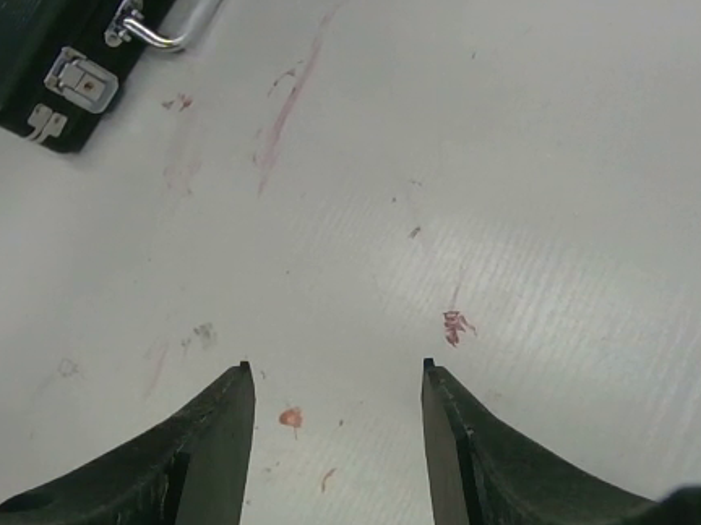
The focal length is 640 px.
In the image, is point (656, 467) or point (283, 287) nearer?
point (656, 467)

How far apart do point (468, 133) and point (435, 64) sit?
44 millimetres

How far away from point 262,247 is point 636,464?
0.207 metres

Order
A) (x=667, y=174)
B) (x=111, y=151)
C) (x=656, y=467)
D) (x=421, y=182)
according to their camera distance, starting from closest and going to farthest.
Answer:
(x=656, y=467)
(x=667, y=174)
(x=421, y=182)
(x=111, y=151)

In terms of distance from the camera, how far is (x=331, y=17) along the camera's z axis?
358 millimetres

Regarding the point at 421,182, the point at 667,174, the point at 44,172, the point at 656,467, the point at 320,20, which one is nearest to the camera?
the point at 656,467

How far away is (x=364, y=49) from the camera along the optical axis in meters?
0.341

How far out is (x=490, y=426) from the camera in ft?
0.335

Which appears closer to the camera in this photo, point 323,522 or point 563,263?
point 563,263

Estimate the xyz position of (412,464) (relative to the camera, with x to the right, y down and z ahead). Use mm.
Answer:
(27, 87, 269)

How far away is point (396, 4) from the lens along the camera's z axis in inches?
13.33

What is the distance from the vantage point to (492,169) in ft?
0.943

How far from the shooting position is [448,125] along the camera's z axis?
0.304 m

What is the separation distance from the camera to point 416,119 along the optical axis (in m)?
0.314

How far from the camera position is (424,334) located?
282 millimetres

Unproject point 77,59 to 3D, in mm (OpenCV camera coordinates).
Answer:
(-166, -123, 395)

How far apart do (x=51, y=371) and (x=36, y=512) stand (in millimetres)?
366

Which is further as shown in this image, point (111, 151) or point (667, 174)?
point (111, 151)

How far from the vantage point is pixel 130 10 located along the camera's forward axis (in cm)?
39.7

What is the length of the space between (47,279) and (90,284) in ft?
0.142

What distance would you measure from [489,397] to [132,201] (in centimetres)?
25.6

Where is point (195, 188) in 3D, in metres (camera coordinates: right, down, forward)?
(-0.090, -0.043, 0.376)

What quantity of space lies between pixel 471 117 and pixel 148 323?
21.2 cm
